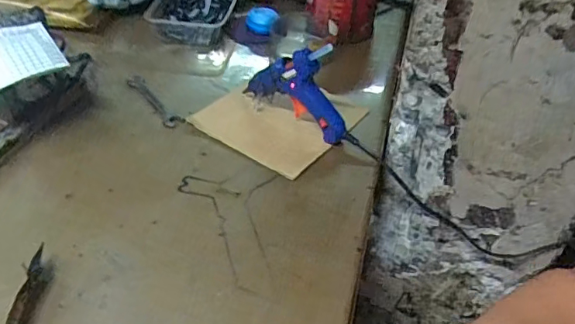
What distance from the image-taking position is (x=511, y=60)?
0.41 m

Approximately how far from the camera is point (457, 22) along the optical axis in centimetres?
41.0

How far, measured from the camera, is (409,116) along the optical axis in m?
0.55

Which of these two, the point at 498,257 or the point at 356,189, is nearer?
the point at 356,189

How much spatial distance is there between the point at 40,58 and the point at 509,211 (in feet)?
1.68

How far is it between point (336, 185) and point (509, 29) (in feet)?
0.71

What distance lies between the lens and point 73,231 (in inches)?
17.90

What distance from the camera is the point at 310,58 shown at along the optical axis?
0.54 metres

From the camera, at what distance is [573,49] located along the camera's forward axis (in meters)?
0.40

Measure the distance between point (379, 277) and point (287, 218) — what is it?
224mm

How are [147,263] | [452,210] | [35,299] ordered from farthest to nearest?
[452,210] → [147,263] → [35,299]

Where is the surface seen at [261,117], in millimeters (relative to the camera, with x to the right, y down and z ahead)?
(-32, -55, 606)

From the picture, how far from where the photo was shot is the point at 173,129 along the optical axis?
1.887 ft

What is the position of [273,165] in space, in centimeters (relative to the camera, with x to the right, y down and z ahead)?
(-1.5, 0.4, 53.0)

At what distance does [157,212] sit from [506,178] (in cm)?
34.3

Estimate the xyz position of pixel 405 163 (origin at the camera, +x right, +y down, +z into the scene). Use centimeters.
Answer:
(14.0, 0.2, 58.8)

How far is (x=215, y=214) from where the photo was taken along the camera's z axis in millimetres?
476

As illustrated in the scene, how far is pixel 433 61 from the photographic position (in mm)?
442

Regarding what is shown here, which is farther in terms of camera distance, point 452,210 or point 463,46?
point 452,210

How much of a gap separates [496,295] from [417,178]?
18.0 centimetres

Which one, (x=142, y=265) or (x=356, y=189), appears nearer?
(x=142, y=265)

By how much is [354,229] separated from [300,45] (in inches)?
13.00

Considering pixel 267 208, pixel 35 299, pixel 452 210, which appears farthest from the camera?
pixel 452 210
